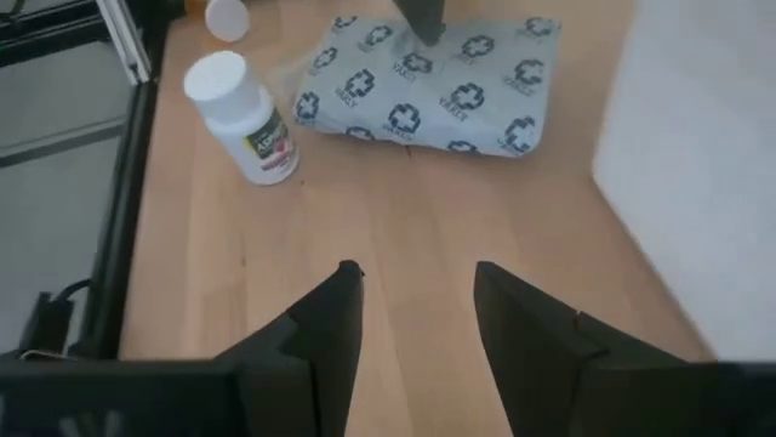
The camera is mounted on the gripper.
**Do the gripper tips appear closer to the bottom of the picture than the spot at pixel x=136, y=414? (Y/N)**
N

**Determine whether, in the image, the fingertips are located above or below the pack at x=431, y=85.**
below

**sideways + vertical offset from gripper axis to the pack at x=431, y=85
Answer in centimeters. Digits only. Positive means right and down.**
1.9, -4.5

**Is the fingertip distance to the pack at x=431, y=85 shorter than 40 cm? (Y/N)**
Y

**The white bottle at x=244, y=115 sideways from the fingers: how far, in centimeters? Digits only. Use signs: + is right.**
-10.5

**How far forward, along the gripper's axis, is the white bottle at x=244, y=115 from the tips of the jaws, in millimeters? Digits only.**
169

